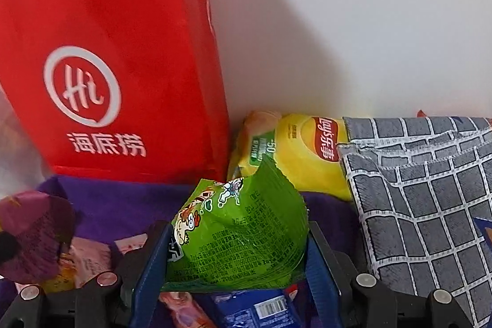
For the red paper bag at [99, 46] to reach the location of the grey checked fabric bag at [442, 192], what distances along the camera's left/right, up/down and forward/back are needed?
32.7 cm to the right, then 12.1 cm down, then 6.0 cm forward
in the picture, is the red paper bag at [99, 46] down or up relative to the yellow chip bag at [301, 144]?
up
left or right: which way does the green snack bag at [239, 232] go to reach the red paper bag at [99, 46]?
left
